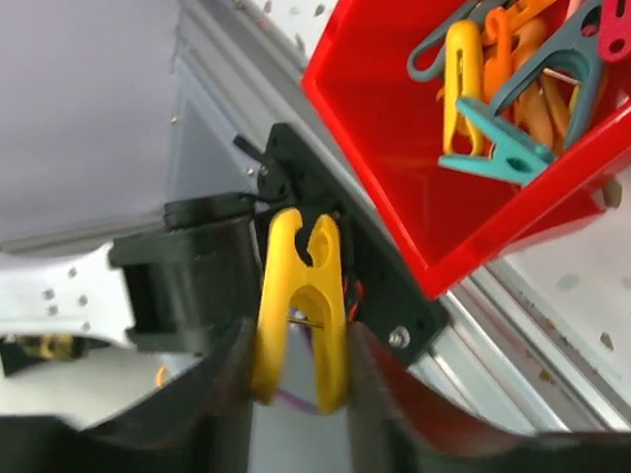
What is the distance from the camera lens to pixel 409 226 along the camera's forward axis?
0.21m

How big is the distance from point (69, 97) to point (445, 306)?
40.9 centimetres

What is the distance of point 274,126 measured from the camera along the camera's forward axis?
391mm

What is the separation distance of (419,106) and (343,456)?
0.31 meters

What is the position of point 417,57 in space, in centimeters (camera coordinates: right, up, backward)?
(4.6, 8.2, -24.0)

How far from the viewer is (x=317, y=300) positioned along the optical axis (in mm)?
140

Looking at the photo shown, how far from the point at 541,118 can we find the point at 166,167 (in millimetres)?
498

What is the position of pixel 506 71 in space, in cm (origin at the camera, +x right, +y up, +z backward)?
(7.5, 6.5, -20.6)

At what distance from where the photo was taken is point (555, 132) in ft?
0.66

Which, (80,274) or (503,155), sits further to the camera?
(80,274)

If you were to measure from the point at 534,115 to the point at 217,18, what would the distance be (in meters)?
0.34

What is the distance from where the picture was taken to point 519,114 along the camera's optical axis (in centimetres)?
20.8

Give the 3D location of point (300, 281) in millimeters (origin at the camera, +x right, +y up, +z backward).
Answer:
(-4, -12, -137)

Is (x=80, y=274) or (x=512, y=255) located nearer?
(x=512, y=255)

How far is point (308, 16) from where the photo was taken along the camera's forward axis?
352 millimetres

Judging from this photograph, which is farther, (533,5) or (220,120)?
(220,120)

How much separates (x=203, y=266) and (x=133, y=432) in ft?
0.63

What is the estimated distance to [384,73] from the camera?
0.24 metres

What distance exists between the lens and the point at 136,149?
22.78 inches

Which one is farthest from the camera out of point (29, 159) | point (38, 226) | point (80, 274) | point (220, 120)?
point (38, 226)

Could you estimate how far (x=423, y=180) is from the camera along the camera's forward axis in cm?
22.1

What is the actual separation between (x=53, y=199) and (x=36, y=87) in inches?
5.40

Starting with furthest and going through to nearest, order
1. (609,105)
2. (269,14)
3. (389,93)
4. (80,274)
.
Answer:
(269,14) → (80,274) → (389,93) → (609,105)
